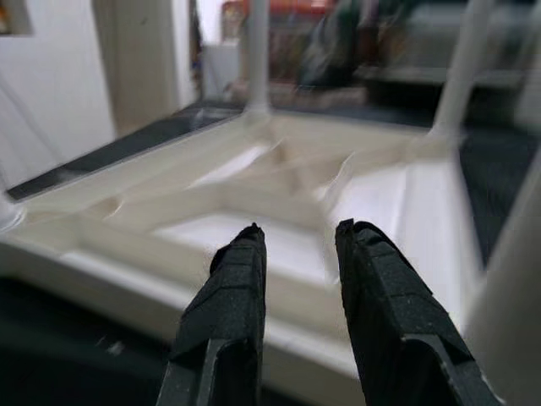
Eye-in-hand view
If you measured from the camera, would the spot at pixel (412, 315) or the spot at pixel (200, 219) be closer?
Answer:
The spot at pixel (412, 315) is closer.
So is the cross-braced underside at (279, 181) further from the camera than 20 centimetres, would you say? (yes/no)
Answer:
yes
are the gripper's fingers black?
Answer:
yes, both of the fingers are black.
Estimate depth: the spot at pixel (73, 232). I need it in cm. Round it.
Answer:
Its depth is about 22 centimetres.
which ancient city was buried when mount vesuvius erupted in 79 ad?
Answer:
pompeii was buried by that eruption.
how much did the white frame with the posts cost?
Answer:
can't tell from the photo
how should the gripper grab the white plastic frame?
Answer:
pinch one of its thin ribs
